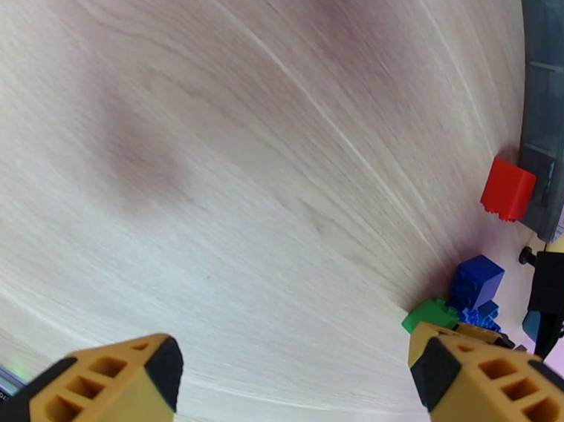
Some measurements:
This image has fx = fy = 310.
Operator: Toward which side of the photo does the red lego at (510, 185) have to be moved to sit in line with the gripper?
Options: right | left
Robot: left
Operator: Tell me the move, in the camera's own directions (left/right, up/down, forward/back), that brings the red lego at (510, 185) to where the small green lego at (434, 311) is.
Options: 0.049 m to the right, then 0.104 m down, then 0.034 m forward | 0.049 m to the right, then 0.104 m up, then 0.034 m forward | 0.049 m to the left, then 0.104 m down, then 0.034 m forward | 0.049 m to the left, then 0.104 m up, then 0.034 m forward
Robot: 0.049 m to the left, then 0.104 m down, then 0.034 m forward
